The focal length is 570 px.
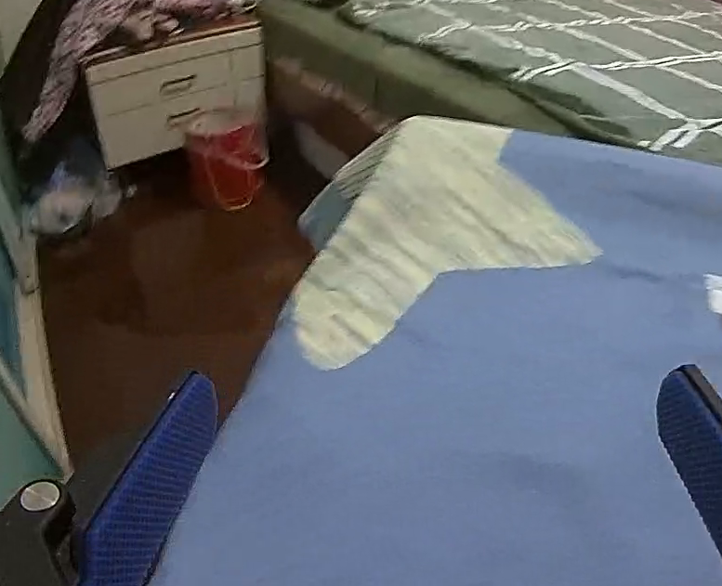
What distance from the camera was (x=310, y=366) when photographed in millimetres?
224

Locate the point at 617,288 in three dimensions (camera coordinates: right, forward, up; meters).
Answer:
(0.118, 0.246, 0.000)

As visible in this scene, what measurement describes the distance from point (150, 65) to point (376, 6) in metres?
0.71

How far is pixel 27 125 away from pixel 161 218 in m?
0.55

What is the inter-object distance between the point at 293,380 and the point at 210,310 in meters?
1.27

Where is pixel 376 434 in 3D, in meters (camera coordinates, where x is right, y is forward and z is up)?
(0.005, 0.196, -0.050)

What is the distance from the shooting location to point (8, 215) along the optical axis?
1307mm

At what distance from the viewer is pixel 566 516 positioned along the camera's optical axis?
165mm

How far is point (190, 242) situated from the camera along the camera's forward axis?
166.1 cm

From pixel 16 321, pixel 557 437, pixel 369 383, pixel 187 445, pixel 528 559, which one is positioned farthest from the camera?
pixel 16 321

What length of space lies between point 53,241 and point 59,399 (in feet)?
2.25

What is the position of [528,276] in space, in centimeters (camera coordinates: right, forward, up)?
(7.7, 25.6, 0.7)

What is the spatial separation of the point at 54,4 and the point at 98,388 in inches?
46.76

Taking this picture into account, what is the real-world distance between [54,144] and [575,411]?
1868 millimetres

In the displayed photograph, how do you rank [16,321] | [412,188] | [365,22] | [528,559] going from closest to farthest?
[528,559] → [412,188] → [16,321] → [365,22]

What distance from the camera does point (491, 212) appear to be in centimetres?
28.4

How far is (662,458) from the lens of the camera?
0.18 meters

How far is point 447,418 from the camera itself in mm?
200

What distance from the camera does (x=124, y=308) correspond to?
1441 millimetres

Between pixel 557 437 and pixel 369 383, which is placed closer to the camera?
pixel 557 437

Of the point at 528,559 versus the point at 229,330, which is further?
the point at 229,330

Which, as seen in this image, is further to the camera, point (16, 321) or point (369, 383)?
point (16, 321)

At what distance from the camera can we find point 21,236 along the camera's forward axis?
1.49m
